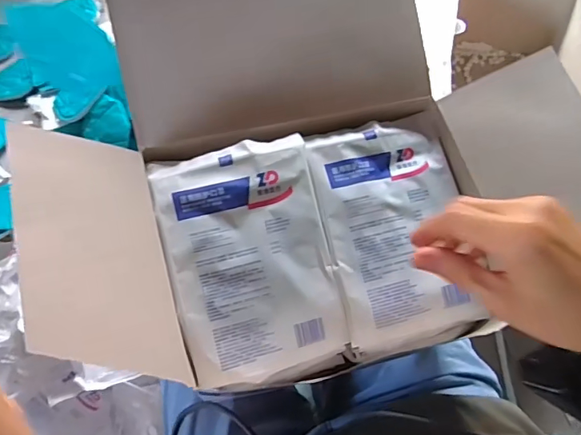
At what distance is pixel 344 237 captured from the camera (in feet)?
1.266

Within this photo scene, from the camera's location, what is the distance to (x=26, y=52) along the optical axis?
994 millimetres

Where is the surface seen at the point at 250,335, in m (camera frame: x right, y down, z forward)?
(-0.031, 0.092, 0.369)

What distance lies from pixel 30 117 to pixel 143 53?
67.7 cm

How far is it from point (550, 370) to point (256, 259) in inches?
8.36

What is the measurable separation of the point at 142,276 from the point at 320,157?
0.170 m

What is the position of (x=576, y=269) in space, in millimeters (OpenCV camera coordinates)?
(147, 27, 243)

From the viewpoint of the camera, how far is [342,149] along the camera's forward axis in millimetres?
399

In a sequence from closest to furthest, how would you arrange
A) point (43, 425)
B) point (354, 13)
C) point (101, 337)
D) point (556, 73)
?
point (101, 337) → point (556, 73) → point (354, 13) → point (43, 425)

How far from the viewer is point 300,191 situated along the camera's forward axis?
1.266 ft

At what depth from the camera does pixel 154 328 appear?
31.4 centimetres

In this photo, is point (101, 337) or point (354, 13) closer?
point (101, 337)

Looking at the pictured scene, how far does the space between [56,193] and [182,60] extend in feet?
0.504

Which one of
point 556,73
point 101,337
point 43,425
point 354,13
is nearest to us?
point 101,337

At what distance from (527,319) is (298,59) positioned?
0.274 metres

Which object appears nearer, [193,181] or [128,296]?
[128,296]

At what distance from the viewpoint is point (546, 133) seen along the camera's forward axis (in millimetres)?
361

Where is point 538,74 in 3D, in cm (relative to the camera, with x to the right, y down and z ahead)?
(19.1, -11.0, 36.4)

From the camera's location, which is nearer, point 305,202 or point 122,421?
point 305,202

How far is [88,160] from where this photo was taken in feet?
1.092

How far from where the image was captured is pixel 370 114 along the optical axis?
0.420 metres

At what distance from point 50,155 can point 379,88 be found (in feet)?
0.876

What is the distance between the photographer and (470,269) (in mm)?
274
